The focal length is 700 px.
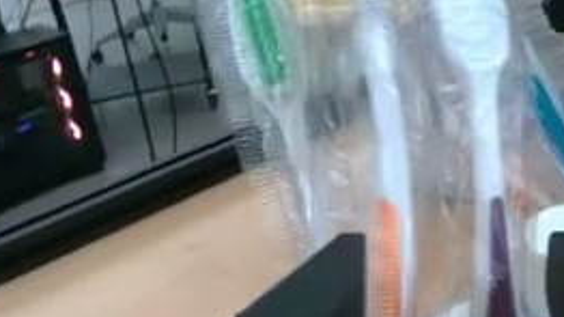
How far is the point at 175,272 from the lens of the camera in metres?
0.337

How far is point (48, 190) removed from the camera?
8.129 feet

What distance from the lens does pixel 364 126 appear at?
0.125 metres

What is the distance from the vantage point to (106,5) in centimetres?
379.9

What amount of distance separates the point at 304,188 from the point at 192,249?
23.0 centimetres

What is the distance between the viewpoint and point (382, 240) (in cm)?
11.8

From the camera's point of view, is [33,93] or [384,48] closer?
[384,48]

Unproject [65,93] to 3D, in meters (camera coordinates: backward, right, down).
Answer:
(-2.432, -0.701, -0.216)

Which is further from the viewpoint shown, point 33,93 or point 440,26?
point 33,93

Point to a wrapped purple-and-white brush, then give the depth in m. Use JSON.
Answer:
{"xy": [481, 106], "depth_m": 0.119}

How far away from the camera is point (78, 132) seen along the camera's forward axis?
8.160 feet

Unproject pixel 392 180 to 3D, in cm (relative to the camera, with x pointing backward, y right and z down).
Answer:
(-12.1, 2.0, 0.4)

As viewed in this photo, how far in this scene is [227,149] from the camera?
41.2 cm

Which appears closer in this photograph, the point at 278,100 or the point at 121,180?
the point at 278,100

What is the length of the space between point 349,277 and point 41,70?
242.4cm

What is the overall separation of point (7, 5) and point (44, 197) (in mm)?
772

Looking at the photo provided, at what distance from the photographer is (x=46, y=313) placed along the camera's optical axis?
1.070 feet

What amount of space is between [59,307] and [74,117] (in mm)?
2224
